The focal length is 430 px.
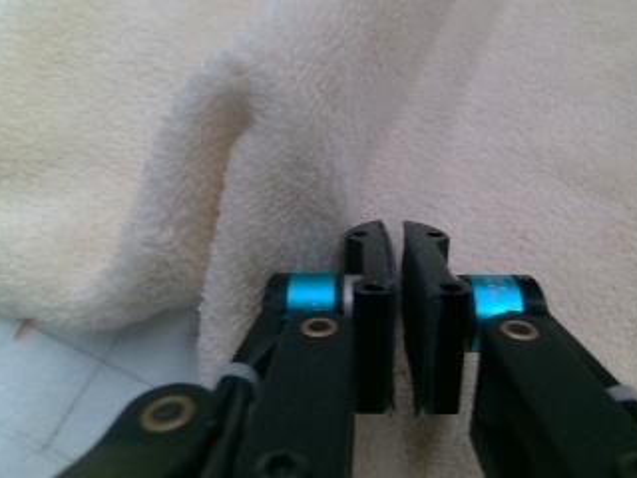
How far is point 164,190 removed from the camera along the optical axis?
0.290 feet

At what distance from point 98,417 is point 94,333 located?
19mm

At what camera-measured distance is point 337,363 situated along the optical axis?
0.204 feet

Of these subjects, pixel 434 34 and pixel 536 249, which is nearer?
pixel 536 249

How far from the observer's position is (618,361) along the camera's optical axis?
9.5cm

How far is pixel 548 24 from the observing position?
15.7cm

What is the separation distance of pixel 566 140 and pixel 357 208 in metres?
0.082

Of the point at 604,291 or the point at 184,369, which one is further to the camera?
the point at 604,291

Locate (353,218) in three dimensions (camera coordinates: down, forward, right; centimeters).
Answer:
(-0.5, 10.2, 0.8)

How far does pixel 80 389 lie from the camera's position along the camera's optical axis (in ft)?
0.341

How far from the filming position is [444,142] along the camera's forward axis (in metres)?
0.134

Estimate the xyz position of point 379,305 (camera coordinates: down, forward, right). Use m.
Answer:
(0.012, 0.077, 0.011)

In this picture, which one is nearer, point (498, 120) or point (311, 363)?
point (311, 363)

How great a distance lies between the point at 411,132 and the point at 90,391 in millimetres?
109

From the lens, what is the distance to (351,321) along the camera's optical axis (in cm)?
7.2

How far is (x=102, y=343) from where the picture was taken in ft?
0.354

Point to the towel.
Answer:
(257, 128)

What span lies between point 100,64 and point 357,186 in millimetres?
95
